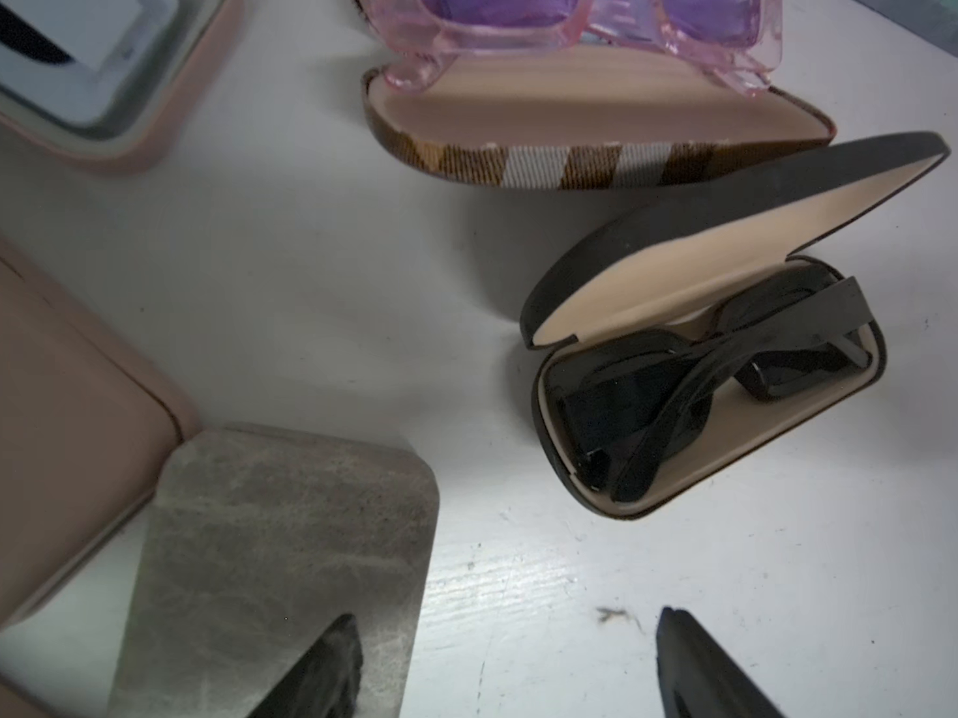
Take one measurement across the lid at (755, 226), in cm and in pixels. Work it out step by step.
Real size: about 13.2 cm
Opposite edges: (521, 314), (948, 154)
Apparent size = sqrt((948 - 521)^2 + (314 - 154)^2) = 456 px
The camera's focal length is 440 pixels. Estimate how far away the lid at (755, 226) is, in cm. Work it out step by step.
Distance from the camera = focal length * real size / apparent size = 440 * 13.2 / 456 = 12.7 cm
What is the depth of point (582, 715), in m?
0.18
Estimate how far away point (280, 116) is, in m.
0.13
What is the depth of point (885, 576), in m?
0.24
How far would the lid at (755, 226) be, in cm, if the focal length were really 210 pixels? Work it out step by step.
Distance from the camera = focal length * real size / apparent size = 210 * 13.2 / 456 = 6.1 cm
